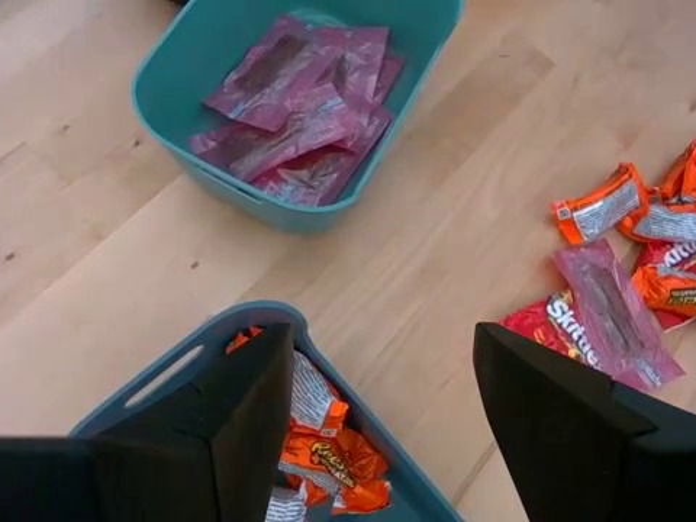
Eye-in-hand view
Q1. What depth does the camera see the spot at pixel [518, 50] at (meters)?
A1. 0.410 meters

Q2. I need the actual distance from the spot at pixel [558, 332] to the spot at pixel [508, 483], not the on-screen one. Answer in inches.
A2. 4.2 inches

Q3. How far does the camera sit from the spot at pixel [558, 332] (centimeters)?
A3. 33.0 centimeters

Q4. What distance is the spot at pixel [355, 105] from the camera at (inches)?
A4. 13.4 inches

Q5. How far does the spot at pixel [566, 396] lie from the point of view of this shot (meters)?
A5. 0.072 meters

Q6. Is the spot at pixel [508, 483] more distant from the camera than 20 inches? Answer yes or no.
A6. no

